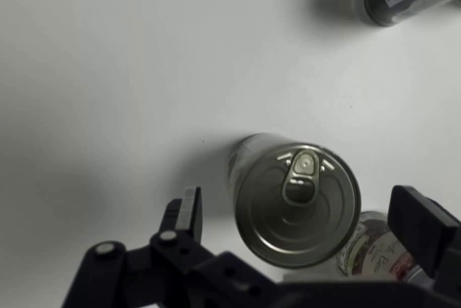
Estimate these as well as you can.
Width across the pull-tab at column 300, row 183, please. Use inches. Side to side, the width of the pull-tab at column 300, row 183 is about 0.5 in.
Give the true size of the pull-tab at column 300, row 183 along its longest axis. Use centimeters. The real-world length of the pull-tab at column 300, row 183 comes to approximately 2.4 cm.
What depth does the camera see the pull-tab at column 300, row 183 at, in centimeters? The z-distance from the camera to the pull-tab at column 300, row 183 is 15.0 cm.
